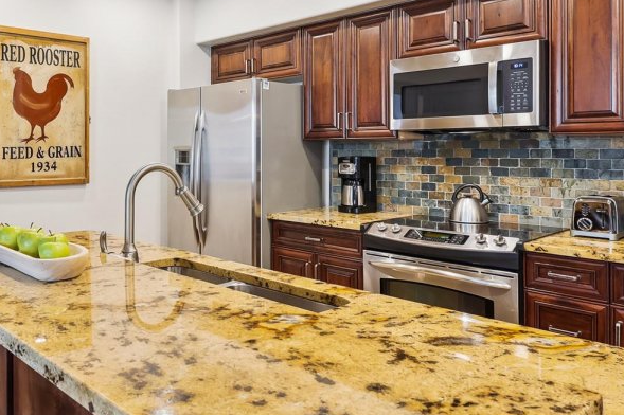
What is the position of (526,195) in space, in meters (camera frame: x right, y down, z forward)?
(1.12, -0.08, 3.46)

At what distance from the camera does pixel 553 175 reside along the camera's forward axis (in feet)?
11.0

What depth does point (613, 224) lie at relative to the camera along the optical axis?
117 inches

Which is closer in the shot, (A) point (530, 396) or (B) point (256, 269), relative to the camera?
(A) point (530, 396)

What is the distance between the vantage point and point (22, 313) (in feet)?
3.67

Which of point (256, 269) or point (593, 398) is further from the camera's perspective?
point (256, 269)

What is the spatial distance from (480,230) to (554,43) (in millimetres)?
986

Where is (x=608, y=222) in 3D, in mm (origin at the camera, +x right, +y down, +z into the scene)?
(1300, 55, 2976)

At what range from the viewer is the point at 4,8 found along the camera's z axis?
3.30 m

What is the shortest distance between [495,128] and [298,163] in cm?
127

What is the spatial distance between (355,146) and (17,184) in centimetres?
231

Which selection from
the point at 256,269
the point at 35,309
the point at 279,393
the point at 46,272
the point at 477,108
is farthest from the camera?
the point at 477,108

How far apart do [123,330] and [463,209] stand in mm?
2632

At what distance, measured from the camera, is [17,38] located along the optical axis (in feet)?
11.0

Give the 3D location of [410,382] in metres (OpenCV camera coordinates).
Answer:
(0.13, 0.25, 0.90)

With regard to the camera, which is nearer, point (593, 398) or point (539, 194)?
point (593, 398)

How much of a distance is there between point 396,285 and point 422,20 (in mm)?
1465

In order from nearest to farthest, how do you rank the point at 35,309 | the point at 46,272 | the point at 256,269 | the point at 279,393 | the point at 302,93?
the point at 279,393 < the point at 35,309 < the point at 46,272 < the point at 256,269 < the point at 302,93

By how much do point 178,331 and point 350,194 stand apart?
9.50 feet

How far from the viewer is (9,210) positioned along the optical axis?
3428 millimetres

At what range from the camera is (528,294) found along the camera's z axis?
281cm

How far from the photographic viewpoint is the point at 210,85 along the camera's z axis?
4220 millimetres

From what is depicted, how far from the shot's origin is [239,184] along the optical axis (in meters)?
3.71
